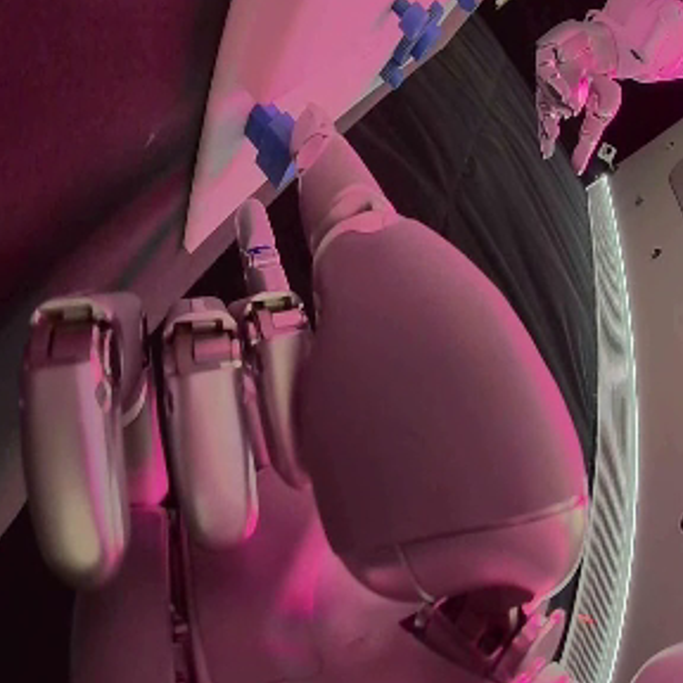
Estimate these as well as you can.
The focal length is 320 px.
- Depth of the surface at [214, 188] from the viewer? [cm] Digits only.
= 14.0
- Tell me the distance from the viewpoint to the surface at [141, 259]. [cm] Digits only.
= 13.3
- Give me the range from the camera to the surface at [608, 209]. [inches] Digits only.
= 74.9
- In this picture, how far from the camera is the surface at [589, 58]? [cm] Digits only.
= 24.1
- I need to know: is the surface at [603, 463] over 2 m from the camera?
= No
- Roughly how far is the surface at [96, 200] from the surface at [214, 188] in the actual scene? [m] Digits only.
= 0.072
